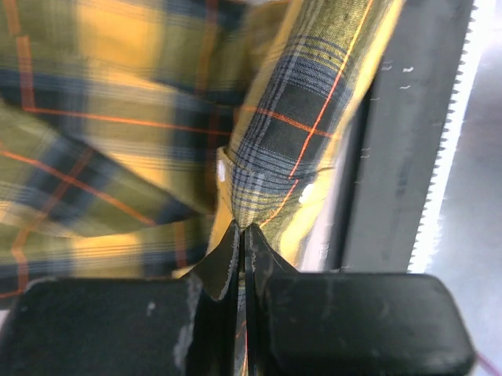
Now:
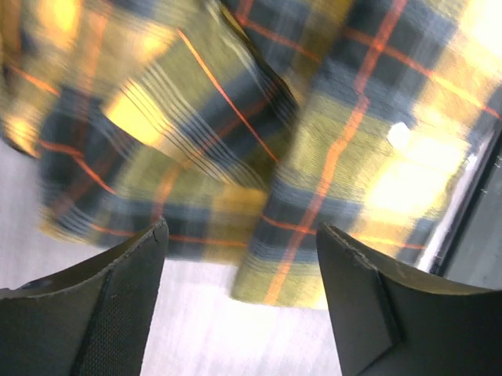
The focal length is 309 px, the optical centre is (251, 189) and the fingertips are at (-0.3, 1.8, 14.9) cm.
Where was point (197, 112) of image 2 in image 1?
[24, 186]
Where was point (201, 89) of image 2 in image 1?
[16, 169]
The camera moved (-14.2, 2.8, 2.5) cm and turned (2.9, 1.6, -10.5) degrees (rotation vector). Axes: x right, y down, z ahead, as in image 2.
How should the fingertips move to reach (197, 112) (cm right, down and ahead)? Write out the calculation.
In image 1: (24, 186)
Lens distortion: small
With the camera's turn undone = (24, 186) rotated by (-2.9, -1.6, 10.5) degrees = (14, 159)
Disparity in x = 14 - 197 = -183 px
Pixels from centre = 14 - 251 = -237 px
Depth = (focal length · move right - pixels from centre · move ahead) / disparity = (309 · (-14.2) - (-237) · 2.5) / (-183) = (-4387.8 - (-592.5)) / (-183) = -3795.3 / (-183) = 20.7 cm
Right of the camera = (x - centre x) · depth / focal length = (197 - 251) · 20.7 / 309 = -3.6 cm
Down from the camera = (y - centre y) · depth / focal length = (112 - 189) · 20.7 / 309 = -5.2 cm
From the fingertips = (right, down, depth) - fingertips = (-3.6, -5.2, 20.7) - (-0.3, 1.8, 14.9) = (-3.3, -7.0, 5.8) cm
Is that point where the fingertips would close? no
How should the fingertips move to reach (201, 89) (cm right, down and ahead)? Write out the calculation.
In image 1: (16, 169)
Lens distortion: small
With the camera's turn undone = (16, 169) rotated by (-2.9, -1.6, 10.5) degrees = (10, 140)
Disparity in x = 10 - 201 = -191 px
Pixels from centre = 10 - 251 = -241 px
Depth = (focal length · move right - pixels from centre · move ahead) / disparity = (309 · (-14.2) - (-241) · 2.5) / (-191) = (-4387.8 - (-602.5)) / (-191) = -3785.3 / (-191) = 19.8 cm
Right of the camera = (x - centre x) · depth / focal length = (201 - 251) · 19.8 / 309 = -3.2 cm
Down from the camera = (y - centre y) · depth / focal length = (89 - 189) · 19.8 / 309 = -6.4 cm
From the fingertips = (right, down, depth) - fingertips = (-3.2, -6.4, 19.8) - (-0.3, 1.8, 14.9) = (-2.9, -8.2, 4.9) cm
Is that point where the fingertips would close? no
